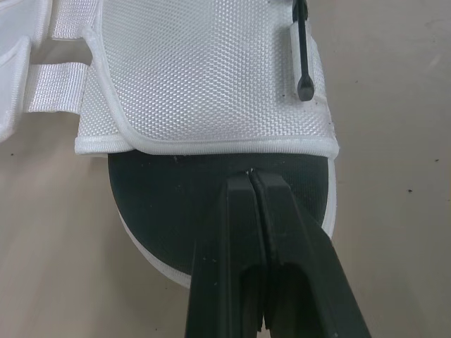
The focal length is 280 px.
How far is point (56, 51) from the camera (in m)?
0.14
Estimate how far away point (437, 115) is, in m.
0.11
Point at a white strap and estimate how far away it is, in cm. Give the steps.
Location: (55, 86)
Opposite edges: (25, 86), (84, 88)
Size in pixels = √((84 − 25)² + (88 − 86)²) = 59 px
Real size ≈ 2.7 cm
Distance = focal length × real size / size in pixels = 280 × 2.7 / 59 = 12.8 cm
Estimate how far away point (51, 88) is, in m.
0.12
